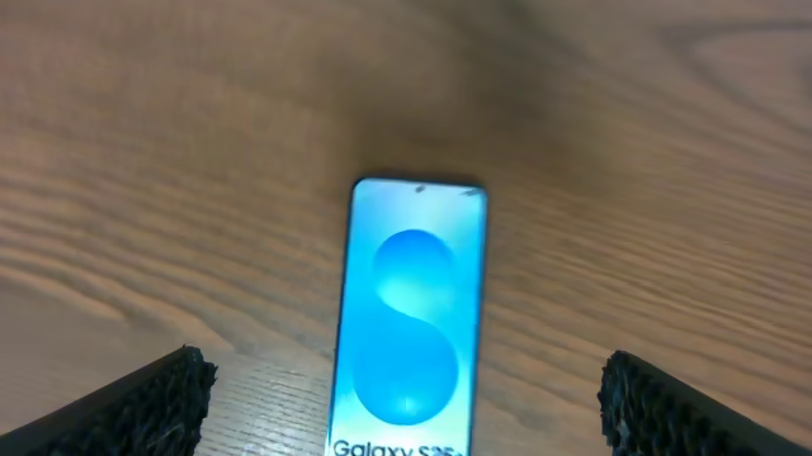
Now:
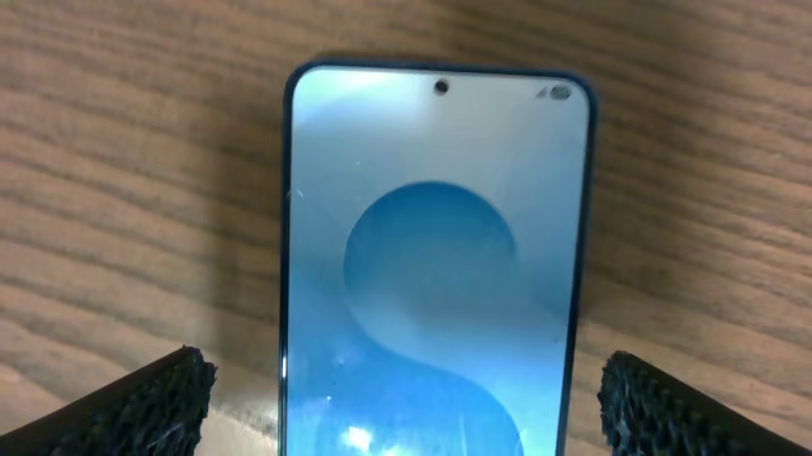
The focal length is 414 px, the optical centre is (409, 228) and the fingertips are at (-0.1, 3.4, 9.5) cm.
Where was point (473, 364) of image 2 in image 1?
[432, 314]
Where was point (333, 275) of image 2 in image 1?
[367, 273]
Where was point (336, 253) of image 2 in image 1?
[369, 262]
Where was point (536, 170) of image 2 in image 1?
[460, 225]
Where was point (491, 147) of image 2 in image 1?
[440, 215]
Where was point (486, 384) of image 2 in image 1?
[436, 328]
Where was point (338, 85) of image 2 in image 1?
[374, 187]
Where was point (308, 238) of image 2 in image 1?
[357, 255]
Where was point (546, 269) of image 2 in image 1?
[465, 270]
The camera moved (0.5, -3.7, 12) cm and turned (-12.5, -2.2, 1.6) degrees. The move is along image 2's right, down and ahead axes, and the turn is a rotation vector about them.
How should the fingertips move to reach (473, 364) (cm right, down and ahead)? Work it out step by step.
In image 1: (432, 314)
Lens distortion: small
Corrected for the turn = (432, 314) rotated by (12.5, 2.2, -1.6) degrees = (449, 222)
Parallax in y = 222 - 364 = -142 px
Pixels from centre = 222 - 228 = -6 px
Depth = (focal length * move down - pixels from centre * move ahead) / parallax = (414 * (-3.7) - (-6) * 12) / (-142) = (-1531.8 - (-72)) / (-142) = -1459.8 / (-142) = 10.3 cm
Right of the camera = (x - centre x) * depth / focal length = (473 - 409) * 10.3 / 414 = 1.6 cm
Down from the camera = (y - centre y) * depth / focal length = (364 - 228) * 10.3 / 414 = 3.4 cm
Offset = (right, down, depth) - fingertips = (1.6, 3.4, 10.3) - (-0.1, 3.4, 9.5) = (1.7, 0.0, 0.8) cm
Would the fingertips close on that exact spot? maybe
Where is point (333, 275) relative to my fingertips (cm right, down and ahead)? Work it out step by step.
In image 1: (367, 273)
Lens distortion: small
Corrected for the turn = (367, 273) rotated by (12.5, 2.2, -1.6) degrees = (383, 183)
Parallax in y = 183 - 275 = -92 px
Pixels from centre = 183 - 228 = -45 px
Depth = (focal length * move down - pixels from centre * move ahead) / parallax = (414 * (-3.7) - (-45) * 12) / (-92) = (-1531.8 - (-540)) / (-92) = -991.8 / (-92) = 10.8 cm
Right of the camera = (x - centre x) * depth / focal length = (333 - 409) * 10.8 / 414 = -2.0 cm
Down from the camera = (y - centre y) * depth / focal length = (275 - 228) * 10.8 / 414 = 1.2 cm
Offset = (right, down, depth) - fingertips = (-2.0, 1.2, 10.8) - (-0.1, 3.4, 9.5) = (-1.9, -2.2, 1.3) cm
Would the fingertips close on that exact spot? no
